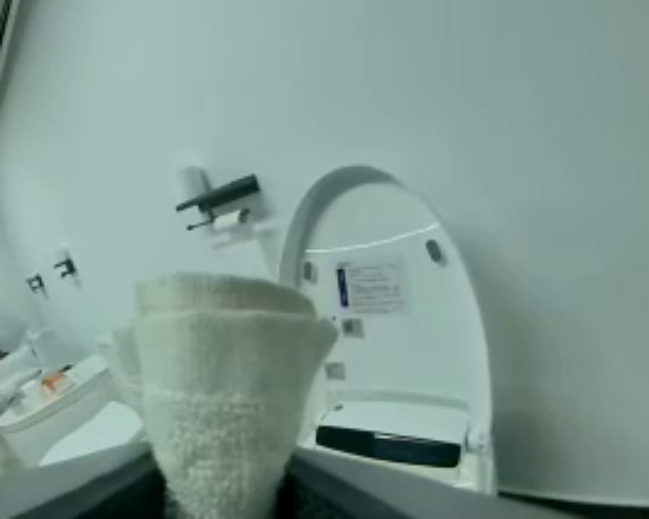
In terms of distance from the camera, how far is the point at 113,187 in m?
1.438

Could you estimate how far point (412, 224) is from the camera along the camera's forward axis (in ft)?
2.194

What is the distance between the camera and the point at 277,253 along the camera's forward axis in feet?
3.492

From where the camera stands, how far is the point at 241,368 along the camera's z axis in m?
0.080

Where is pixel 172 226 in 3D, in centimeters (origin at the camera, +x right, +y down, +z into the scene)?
(-55.8, -12.8, 129.5)

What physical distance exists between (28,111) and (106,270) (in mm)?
1164

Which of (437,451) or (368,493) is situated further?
(437,451)

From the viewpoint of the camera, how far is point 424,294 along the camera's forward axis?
2.213 feet

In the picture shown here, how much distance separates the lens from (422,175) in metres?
0.774

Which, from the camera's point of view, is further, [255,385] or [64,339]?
[64,339]

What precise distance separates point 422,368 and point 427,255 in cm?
21.2

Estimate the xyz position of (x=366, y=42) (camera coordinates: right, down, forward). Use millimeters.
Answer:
(102, -442, 723)

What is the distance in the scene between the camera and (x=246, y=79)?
900mm

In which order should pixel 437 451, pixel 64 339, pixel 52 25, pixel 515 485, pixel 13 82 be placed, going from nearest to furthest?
pixel 437 451 < pixel 515 485 < pixel 52 25 < pixel 13 82 < pixel 64 339

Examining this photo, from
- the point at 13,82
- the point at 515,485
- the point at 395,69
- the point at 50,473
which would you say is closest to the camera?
the point at 50,473

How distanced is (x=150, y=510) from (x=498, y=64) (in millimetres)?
769

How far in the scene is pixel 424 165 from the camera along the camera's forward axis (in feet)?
2.505

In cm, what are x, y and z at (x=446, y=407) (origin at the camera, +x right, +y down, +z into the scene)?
(24.6, 28.2, 70.9)

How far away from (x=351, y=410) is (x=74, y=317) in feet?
8.689

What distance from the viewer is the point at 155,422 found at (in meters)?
0.079

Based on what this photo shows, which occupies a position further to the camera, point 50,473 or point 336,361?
point 336,361

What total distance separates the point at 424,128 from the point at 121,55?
1103mm

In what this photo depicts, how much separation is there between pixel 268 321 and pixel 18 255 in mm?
4207
